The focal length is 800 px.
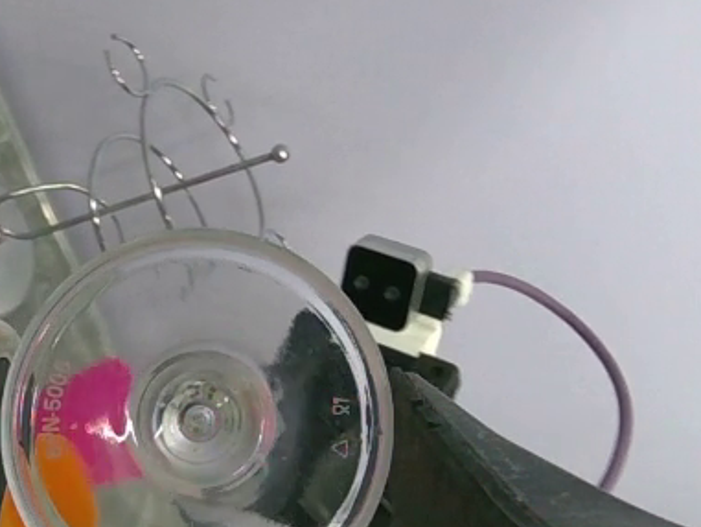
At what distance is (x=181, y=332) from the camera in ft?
0.455

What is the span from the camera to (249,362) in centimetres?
13.9

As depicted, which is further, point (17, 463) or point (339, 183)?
point (339, 183)

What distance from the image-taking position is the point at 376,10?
0.705 metres

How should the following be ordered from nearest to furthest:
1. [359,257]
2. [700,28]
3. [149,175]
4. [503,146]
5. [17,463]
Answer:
[17,463], [359,257], [700,28], [503,146], [149,175]

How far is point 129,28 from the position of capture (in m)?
0.754

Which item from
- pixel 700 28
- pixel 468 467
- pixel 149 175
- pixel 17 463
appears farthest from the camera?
pixel 149 175

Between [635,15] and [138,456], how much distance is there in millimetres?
636

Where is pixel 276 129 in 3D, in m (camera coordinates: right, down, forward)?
(-0.072, -0.127, 0.760)

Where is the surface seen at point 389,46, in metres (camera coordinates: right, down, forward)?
(0.031, -0.189, 0.714)

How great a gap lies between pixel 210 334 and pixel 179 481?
0.087ft

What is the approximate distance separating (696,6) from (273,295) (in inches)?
24.57

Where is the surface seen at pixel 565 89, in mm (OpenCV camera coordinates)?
(176, -144, 699)

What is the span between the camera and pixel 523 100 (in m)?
0.708

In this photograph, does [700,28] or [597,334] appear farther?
[597,334]

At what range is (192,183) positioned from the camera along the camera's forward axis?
2.438 ft

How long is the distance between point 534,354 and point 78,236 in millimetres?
476

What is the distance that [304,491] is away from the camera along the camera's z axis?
13.6 centimetres

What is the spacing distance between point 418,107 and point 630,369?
1.015 feet

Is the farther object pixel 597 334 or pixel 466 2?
pixel 597 334

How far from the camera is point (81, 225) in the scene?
2.710ft

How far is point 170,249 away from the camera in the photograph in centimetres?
13.7

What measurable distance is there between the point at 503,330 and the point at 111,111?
1.452 feet
